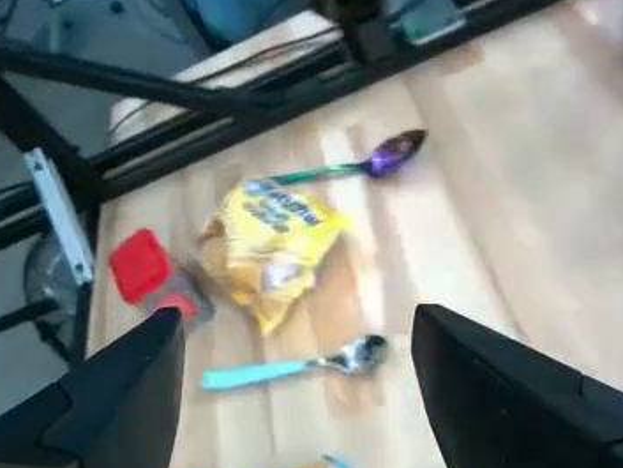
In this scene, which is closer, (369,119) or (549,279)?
(549,279)

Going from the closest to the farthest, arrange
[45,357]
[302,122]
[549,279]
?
1. [549,279]
2. [302,122]
3. [45,357]

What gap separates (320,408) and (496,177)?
0.231 meters

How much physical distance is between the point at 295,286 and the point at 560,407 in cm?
38.8

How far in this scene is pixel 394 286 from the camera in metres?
0.457

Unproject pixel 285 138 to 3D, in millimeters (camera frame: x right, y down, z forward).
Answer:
(-29, -100, 605)

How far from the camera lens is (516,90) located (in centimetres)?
52.5

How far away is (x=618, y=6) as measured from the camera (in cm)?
48.6

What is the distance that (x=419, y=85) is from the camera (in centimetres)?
57.5

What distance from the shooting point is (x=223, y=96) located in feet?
1.927

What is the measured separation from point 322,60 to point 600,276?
0.360 metres

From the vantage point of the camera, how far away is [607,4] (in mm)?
525

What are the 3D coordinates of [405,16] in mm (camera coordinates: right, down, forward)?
(93, -220, 594)

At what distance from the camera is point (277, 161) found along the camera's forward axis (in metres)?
0.590

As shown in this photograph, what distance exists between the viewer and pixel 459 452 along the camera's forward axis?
0.324 ft

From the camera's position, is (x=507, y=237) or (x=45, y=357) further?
(x=45, y=357)

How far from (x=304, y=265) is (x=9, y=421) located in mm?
399

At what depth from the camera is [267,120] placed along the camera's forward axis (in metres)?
0.614

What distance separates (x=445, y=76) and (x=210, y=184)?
0.847ft

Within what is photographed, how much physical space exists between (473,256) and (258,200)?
18.6 centimetres

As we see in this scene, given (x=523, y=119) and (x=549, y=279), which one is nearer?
(x=549, y=279)

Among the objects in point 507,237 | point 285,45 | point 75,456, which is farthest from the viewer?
point 285,45

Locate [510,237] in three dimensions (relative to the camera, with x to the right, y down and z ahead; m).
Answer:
(0.147, 0.003, 0.444)
